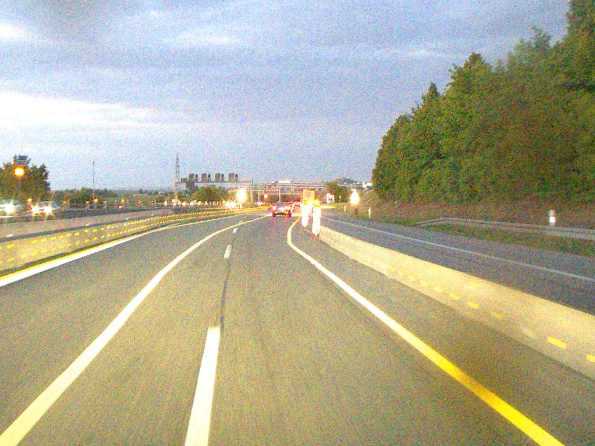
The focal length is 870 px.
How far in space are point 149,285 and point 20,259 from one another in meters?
4.88

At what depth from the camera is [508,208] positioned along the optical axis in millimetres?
52794

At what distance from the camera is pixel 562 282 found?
17495mm

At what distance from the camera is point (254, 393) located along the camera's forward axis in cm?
701

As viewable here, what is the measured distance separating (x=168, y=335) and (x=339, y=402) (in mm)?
3609

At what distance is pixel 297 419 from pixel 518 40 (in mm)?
57665

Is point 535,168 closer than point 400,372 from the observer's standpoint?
No

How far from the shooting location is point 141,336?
9.64 metres

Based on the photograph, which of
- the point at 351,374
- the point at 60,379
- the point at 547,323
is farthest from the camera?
the point at 547,323

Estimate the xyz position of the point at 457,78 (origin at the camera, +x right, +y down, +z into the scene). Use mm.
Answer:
(12006, -10350, 66021)

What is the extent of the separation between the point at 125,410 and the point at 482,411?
2.63m

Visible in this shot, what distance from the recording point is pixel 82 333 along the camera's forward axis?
9.96 meters

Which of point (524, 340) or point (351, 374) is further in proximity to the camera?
point (524, 340)

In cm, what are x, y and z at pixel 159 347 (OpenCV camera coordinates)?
(-143, 122, 903)

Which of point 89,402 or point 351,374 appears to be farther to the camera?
point 351,374

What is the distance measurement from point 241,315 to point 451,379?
4.56 metres

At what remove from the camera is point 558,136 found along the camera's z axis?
43843mm

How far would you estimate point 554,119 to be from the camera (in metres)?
45.6

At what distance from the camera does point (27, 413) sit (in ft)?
19.9

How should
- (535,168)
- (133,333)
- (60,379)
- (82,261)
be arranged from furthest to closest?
(535,168), (82,261), (133,333), (60,379)

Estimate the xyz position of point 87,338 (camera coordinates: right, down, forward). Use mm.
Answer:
(-2293, 1205, 9477)

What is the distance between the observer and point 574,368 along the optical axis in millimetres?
8382

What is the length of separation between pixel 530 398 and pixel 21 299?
8224 millimetres
